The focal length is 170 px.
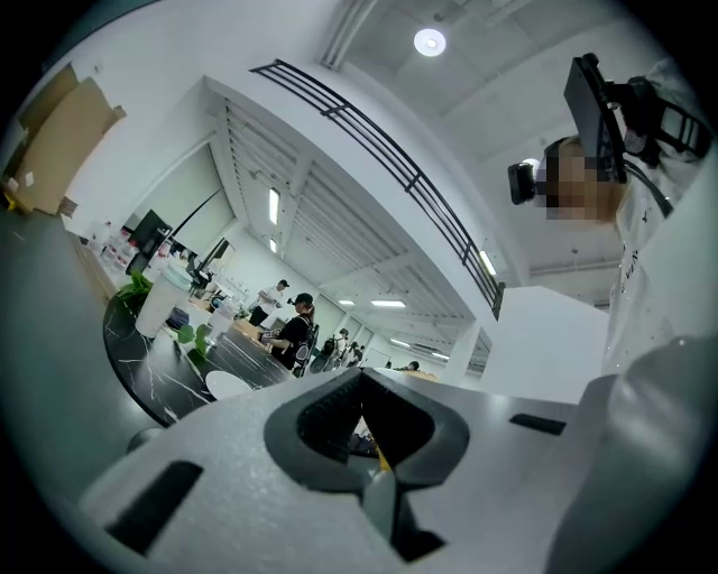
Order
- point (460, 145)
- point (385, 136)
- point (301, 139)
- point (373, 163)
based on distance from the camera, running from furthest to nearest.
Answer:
point (460, 145) > point (385, 136) > point (373, 163) > point (301, 139)

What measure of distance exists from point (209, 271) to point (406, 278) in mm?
5849

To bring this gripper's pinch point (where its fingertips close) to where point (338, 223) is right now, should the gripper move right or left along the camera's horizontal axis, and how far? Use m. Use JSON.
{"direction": "left", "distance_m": 0.388}

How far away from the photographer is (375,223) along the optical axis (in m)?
2.41

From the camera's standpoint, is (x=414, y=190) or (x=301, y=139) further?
(x=414, y=190)

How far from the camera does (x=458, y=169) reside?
2898mm

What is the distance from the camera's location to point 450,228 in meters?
2.56

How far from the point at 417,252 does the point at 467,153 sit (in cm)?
269.6

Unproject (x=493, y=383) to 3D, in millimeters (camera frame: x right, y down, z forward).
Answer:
(2360, 1735, 2294)

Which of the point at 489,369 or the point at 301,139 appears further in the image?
the point at 489,369

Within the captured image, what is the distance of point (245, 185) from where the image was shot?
3356 millimetres

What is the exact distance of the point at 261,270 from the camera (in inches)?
211.40

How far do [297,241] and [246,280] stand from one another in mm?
2438

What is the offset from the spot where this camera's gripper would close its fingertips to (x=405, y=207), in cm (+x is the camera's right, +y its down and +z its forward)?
(53.4, -98.3, 175.3)

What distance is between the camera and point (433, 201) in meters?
2.37

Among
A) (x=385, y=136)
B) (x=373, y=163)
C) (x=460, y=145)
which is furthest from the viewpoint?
(x=460, y=145)

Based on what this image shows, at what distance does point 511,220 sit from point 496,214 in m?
0.41

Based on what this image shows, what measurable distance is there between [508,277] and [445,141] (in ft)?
13.43

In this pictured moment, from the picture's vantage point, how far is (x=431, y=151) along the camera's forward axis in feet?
9.43

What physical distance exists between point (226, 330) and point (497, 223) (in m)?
5.09

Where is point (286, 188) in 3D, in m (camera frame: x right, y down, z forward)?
(-1.324, -1.772, 2.689)

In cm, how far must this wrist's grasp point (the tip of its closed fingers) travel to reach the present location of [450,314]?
378.4

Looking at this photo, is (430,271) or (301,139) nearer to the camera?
(301,139)

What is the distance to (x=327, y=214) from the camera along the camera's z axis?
2.82m

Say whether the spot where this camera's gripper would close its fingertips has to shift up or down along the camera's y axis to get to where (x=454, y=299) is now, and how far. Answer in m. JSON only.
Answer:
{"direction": "down", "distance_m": 0.157}

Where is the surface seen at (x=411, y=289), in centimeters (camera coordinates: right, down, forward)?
(105.3, 7.2, 338.2)

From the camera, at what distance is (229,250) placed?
4.88 meters
